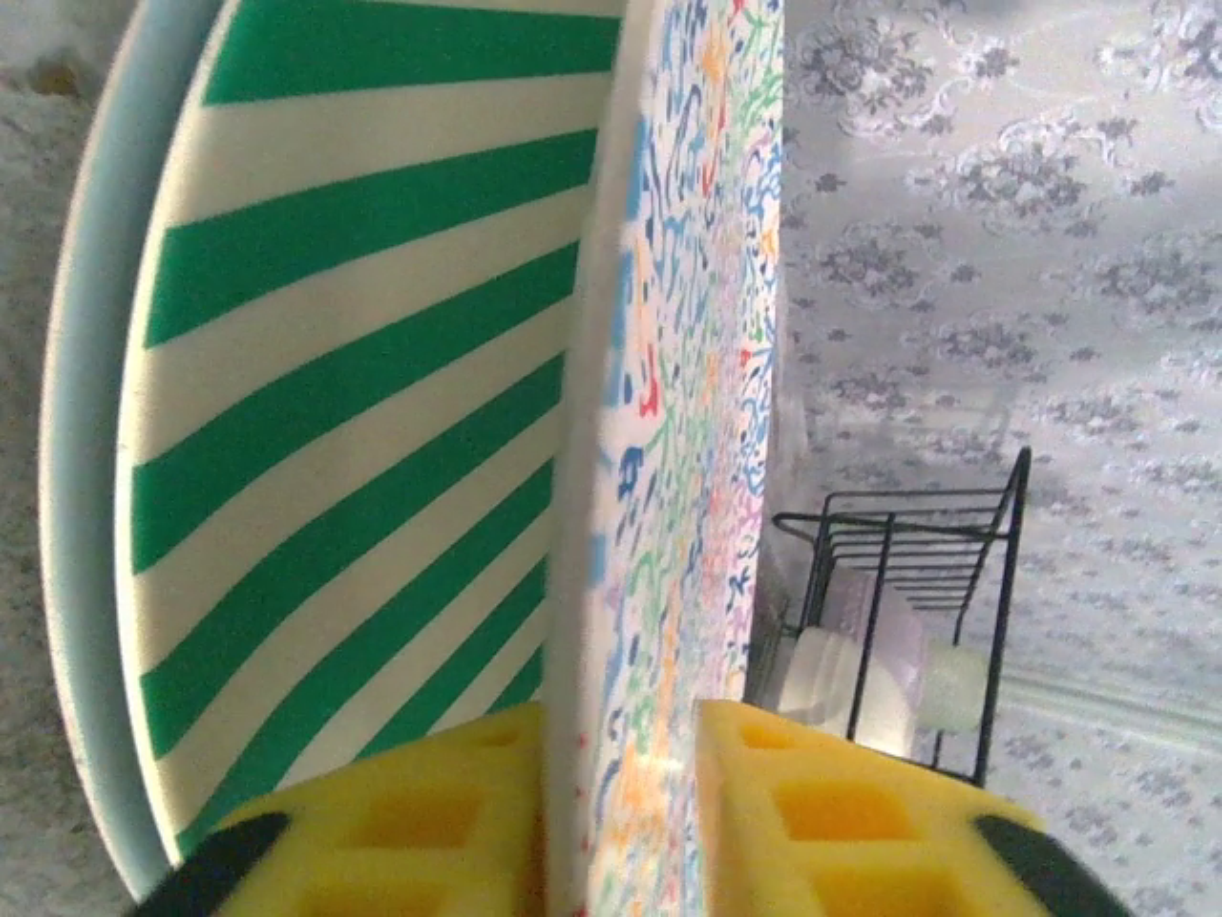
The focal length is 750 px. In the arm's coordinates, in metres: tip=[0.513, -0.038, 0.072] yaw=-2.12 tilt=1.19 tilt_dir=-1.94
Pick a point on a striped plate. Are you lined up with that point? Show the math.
Striped plate: at (340, 428)
Going straight down, the gripper lands at: (356, 668)
Error right in the picture: about 0.003 m
Error up in the picture: about 0.036 m
Picture right, in the arm's axes = (cos(yaw), sin(yaw)) = (cos(-2.12), sin(-2.12)) = (-0.522, -0.853)
Picture up, in the arm's axes = (-sin(yaw), cos(yaw)) = (0.853, -0.522)
Move = error right * picture right + error up * picture up = 0.003 * (-0.522, -0.853) + 0.036 * (0.853, -0.522) = (0.029, -0.021) m
Goal = tip + move = (0.513, -0.038) + (0.029, -0.021) = (0.542, -0.059) m
Length of the move = sqrt(0.029^2 + (-0.021)^2) = 0.036 m
Lined up (within 0.02 m)? 0.036 >= 0.02, so no
